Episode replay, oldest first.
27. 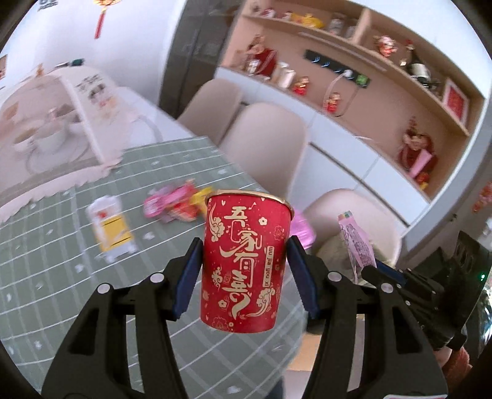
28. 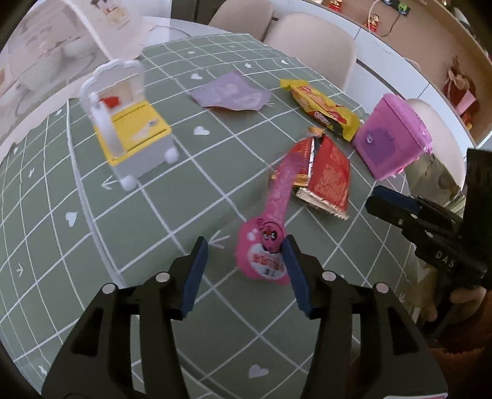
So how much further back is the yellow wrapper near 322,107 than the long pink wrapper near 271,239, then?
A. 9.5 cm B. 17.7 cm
A
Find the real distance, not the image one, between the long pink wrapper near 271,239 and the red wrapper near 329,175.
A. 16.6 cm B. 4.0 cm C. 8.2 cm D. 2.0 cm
C
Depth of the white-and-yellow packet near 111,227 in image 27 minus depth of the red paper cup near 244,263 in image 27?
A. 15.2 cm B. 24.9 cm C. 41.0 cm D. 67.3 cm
A
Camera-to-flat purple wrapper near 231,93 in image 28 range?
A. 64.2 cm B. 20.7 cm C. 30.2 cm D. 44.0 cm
B
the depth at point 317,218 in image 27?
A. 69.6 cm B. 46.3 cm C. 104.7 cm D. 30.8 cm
B
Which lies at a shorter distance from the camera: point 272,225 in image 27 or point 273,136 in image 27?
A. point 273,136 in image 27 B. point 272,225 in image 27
B
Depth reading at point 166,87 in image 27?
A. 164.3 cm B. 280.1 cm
A
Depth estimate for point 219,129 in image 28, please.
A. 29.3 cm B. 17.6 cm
B
